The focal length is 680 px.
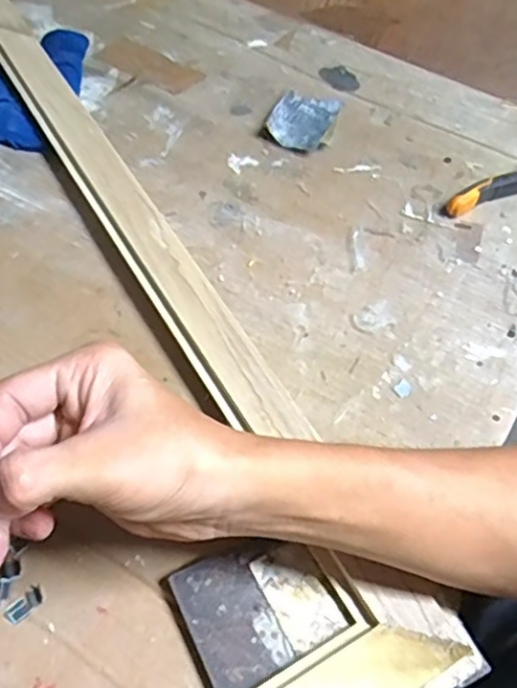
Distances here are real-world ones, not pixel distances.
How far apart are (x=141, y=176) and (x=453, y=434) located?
1.090 feet

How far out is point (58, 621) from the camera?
352 millimetres

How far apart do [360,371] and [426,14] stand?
0.997 metres

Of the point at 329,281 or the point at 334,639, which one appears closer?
the point at 334,639

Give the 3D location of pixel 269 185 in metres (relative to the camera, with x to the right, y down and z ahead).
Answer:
(0.010, -0.136, 0.581)

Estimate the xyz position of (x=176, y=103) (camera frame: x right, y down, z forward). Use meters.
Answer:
(-0.076, -0.225, 0.642)

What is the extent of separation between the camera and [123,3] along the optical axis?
2.481 ft

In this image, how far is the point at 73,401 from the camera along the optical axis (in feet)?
0.894

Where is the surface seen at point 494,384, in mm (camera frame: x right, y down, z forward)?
(162, 28, 460)

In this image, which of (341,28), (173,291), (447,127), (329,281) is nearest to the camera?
(173,291)

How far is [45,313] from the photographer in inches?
18.83

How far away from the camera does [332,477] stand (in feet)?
0.933

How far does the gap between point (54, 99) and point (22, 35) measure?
10.7 centimetres

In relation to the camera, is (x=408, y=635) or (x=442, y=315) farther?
(x=442, y=315)

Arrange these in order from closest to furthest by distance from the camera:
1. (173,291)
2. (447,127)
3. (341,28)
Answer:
(173,291) → (447,127) → (341,28)

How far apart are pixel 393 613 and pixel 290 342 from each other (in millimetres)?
201

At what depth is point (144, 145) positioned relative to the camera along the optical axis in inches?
23.61

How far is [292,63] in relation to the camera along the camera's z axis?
2.310 feet

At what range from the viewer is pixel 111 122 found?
615 mm

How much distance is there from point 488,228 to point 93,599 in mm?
418

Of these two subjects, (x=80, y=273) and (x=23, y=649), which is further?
(x=80, y=273)

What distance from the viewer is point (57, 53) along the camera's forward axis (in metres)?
0.646

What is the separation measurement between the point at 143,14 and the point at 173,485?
642mm
